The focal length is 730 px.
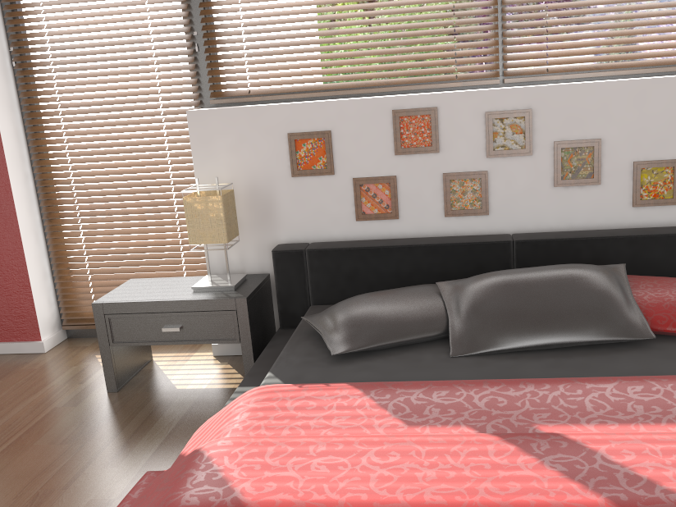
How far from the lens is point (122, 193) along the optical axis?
384cm

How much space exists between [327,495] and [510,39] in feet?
8.07

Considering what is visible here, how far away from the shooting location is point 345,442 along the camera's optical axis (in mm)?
1903

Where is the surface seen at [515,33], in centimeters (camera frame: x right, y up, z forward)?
(82, 102, 336)

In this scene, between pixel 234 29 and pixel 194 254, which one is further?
pixel 194 254

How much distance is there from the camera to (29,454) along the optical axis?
2.79m

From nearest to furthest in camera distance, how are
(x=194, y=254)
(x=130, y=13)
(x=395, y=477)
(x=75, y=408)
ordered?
(x=395, y=477), (x=75, y=408), (x=130, y=13), (x=194, y=254)

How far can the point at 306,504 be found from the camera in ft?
5.35

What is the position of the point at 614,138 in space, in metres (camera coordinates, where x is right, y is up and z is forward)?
(1.20, 0.50, 3.13)

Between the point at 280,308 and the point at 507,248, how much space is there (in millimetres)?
1060

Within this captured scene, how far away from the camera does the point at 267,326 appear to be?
3.41m

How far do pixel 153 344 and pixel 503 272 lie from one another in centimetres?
155

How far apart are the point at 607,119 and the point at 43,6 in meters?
2.78

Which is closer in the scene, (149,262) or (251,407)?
(251,407)

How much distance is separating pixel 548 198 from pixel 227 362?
1.70 m

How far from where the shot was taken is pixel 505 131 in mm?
3196

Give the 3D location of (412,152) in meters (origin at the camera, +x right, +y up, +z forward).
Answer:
(0.33, 0.45, 3.27)

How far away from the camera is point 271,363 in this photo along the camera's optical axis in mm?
2974

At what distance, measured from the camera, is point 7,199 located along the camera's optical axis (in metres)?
3.76

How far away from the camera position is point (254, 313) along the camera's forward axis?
3.21m

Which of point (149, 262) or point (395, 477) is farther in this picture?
point (149, 262)

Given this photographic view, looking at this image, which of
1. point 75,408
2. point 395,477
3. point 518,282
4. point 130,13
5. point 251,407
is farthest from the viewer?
point 130,13

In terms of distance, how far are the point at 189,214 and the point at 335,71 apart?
3.28 feet
